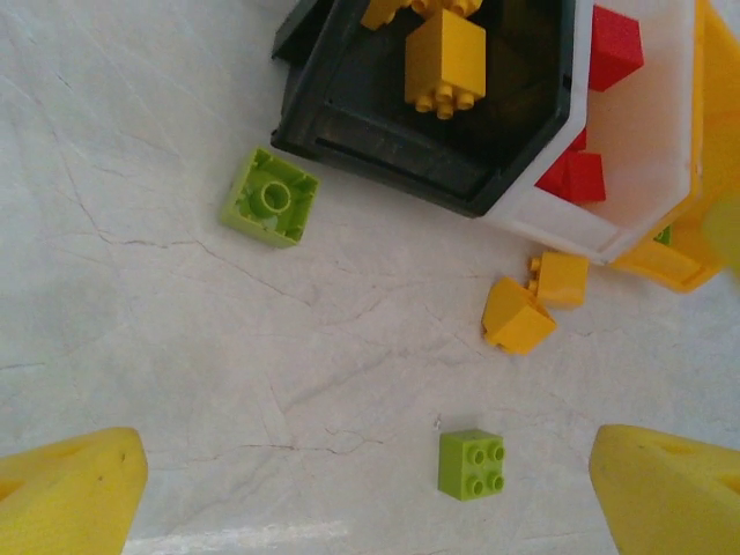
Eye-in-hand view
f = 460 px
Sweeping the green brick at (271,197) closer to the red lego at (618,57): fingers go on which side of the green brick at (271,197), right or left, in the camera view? left
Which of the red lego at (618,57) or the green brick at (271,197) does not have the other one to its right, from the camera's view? the red lego
